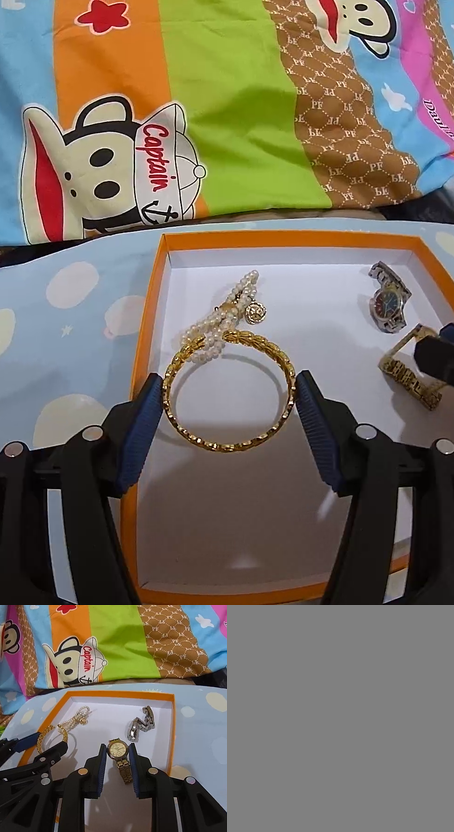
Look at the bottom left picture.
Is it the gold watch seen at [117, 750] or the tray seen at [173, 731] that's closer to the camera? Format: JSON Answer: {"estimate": "gold watch"}
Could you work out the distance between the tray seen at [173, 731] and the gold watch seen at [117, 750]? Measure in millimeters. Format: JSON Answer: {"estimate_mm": 80}
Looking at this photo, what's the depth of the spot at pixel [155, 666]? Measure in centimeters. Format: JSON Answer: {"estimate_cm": 29.5}
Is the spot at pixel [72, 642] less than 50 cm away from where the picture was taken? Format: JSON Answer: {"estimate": true}
